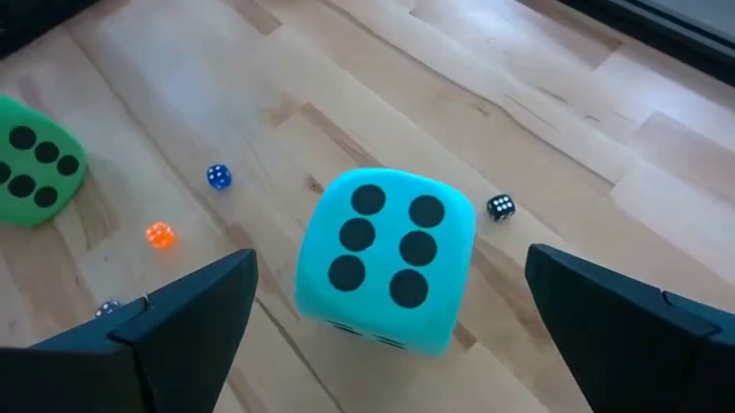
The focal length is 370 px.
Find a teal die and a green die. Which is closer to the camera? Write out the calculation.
Teal die: at (386, 247), depth ≈ 17.3 cm
Green die: at (41, 154), depth ≈ 27.5 cm
Comparison: 17.3 < 27.5
Closer to the camera: teal die
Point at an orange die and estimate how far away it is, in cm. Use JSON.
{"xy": [159, 233], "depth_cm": 27.0}
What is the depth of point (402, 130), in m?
0.297
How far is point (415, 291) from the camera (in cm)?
16.3
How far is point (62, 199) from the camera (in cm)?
29.7
